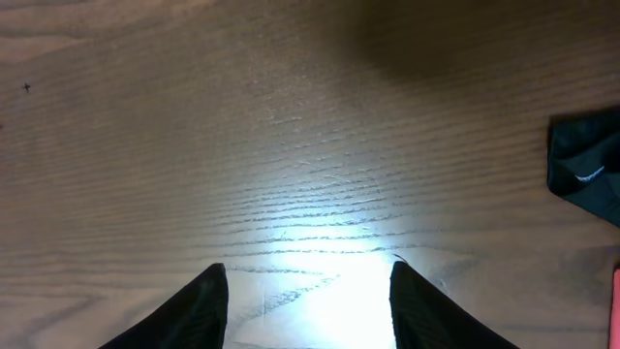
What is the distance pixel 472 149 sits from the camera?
0.176 meters

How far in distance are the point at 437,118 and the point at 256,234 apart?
0.134m

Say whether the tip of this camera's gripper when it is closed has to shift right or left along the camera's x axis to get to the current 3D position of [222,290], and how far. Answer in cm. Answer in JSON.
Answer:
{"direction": "left", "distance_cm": 2.4}

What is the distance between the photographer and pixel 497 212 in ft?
0.596

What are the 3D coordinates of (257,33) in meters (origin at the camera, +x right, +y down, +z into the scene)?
(-0.029, -0.081, 0.181)

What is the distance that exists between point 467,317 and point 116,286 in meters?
0.262

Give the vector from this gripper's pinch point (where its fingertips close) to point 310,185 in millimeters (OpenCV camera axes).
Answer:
(2, -27, 102)

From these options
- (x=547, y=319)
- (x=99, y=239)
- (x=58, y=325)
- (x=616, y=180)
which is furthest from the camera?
(x=58, y=325)

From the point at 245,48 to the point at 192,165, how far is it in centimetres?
8.2

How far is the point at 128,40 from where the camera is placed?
194mm

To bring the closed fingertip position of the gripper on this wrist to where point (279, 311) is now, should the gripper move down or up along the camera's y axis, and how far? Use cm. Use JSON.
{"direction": "down", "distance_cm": 6.4}

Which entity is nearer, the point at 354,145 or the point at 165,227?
the point at 354,145

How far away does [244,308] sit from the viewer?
227 millimetres

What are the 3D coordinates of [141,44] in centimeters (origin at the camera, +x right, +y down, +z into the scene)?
(-10.3, -8.0, 19.4)

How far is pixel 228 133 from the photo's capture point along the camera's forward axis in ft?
0.650

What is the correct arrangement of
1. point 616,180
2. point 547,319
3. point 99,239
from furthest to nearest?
point 99,239, point 547,319, point 616,180

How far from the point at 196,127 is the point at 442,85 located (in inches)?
5.86

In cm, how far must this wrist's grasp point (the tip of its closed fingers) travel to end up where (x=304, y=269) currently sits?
12.1

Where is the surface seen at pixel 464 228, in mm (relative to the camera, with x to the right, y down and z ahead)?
(94, 33, 187)

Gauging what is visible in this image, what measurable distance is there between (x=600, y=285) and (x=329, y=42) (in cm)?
21.0

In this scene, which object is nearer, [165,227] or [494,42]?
[494,42]

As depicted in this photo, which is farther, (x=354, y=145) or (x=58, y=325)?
(x=58, y=325)

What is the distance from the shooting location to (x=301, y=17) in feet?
0.574

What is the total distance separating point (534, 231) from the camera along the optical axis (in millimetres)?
181

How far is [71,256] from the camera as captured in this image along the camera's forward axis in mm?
243

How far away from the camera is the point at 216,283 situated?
8.3 cm
